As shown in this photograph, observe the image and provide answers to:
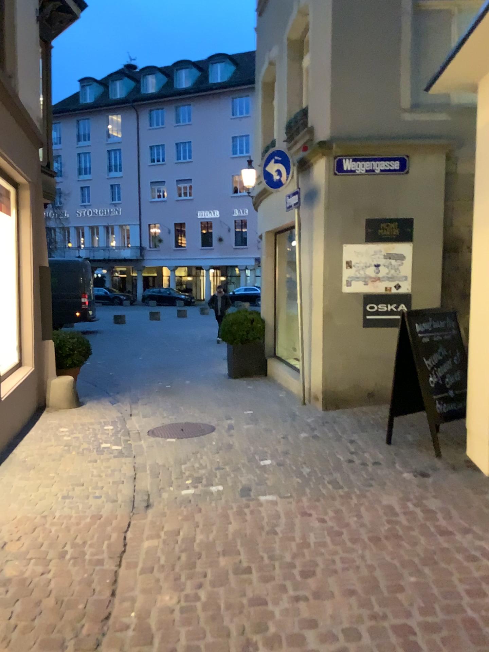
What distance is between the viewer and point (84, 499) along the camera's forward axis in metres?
3.77

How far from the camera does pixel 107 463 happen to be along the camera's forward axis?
4.54 metres

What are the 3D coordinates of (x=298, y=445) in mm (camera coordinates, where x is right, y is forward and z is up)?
(488, 4812, -1136)

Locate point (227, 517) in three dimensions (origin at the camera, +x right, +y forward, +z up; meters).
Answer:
(-0.11, 3.42, -1.26)

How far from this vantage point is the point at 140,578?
2688mm

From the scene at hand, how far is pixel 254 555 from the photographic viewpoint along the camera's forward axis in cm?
288

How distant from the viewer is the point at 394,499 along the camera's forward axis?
3.61 m

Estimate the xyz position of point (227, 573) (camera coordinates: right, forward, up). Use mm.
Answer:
(-84, 2693, -1274)

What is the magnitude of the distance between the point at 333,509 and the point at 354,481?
55 centimetres

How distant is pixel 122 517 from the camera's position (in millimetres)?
3469

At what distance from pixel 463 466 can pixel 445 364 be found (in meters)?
0.95

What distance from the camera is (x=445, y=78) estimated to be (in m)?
4.14

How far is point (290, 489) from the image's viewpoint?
387 cm

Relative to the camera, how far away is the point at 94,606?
2.44 metres

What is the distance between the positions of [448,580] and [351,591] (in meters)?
0.48
